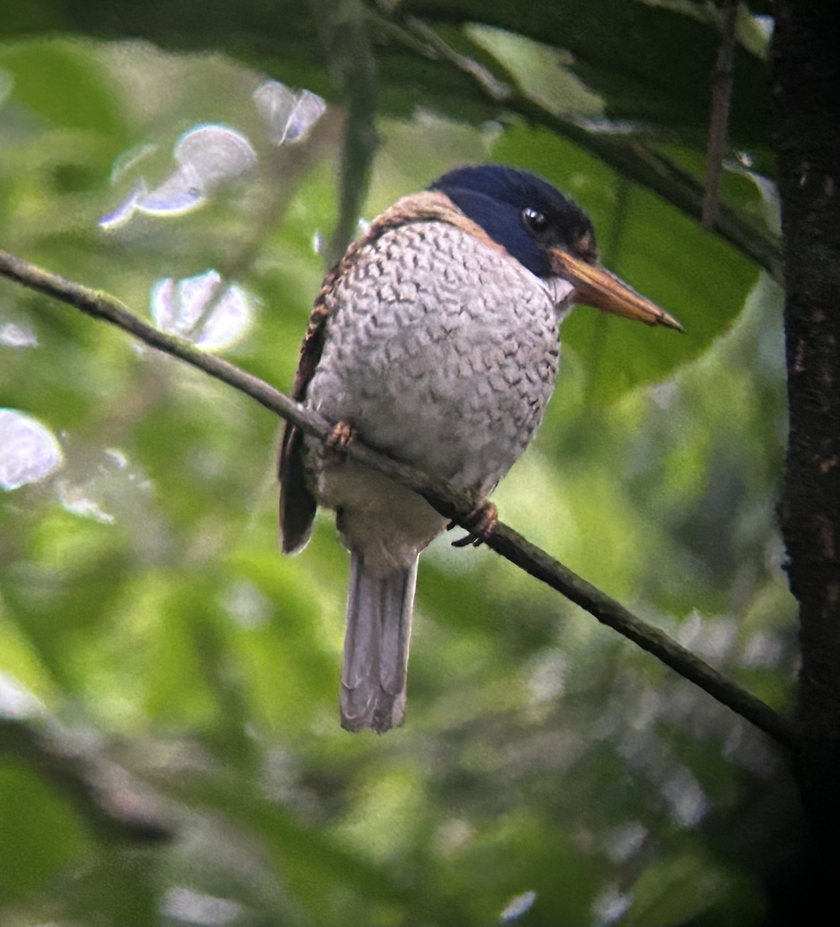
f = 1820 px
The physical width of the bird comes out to 3 inches.
